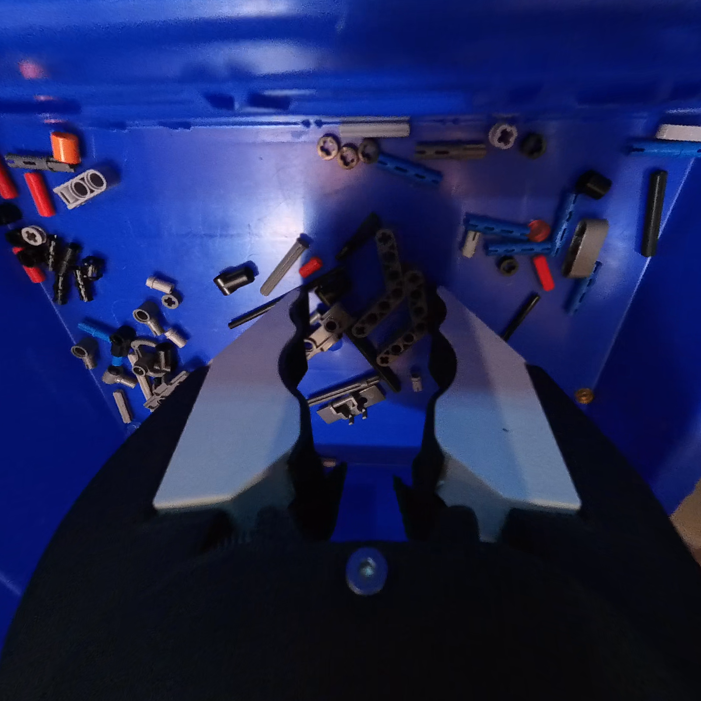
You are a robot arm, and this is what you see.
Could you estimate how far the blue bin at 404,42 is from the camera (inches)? 1.6
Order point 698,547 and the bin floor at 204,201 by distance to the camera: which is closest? bin floor at 204,201
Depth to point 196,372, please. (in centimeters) 9.3
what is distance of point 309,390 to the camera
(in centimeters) 19.2
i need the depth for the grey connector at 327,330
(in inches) 6.2
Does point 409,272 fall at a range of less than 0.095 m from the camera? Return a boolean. False
